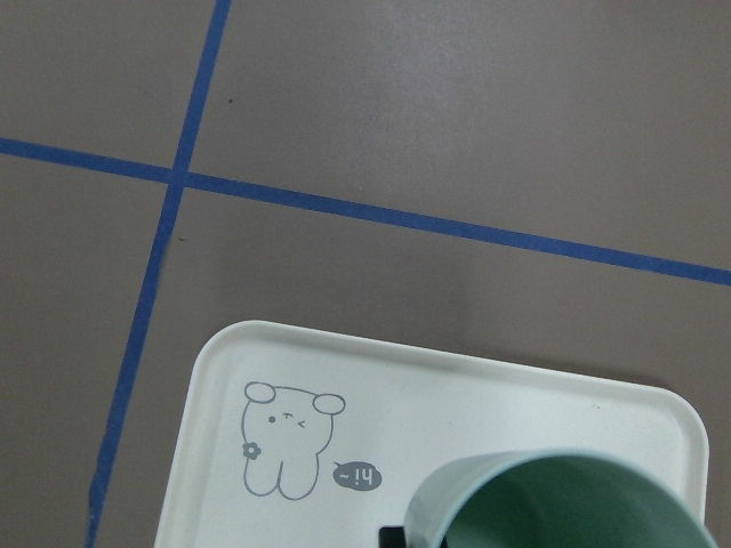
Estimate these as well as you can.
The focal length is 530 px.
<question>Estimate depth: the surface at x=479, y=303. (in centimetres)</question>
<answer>33.4 centimetres</answer>
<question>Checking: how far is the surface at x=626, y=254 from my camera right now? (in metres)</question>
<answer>0.345 metres</answer>
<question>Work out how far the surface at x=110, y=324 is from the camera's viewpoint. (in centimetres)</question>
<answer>31.8 centimetres</answer>
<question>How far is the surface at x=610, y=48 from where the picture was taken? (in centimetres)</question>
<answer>36.8 centimetres</answer>
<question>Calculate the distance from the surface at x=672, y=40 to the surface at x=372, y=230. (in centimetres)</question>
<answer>25.6 centimetres</answer>
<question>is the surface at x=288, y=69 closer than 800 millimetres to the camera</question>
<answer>Yes</answer>
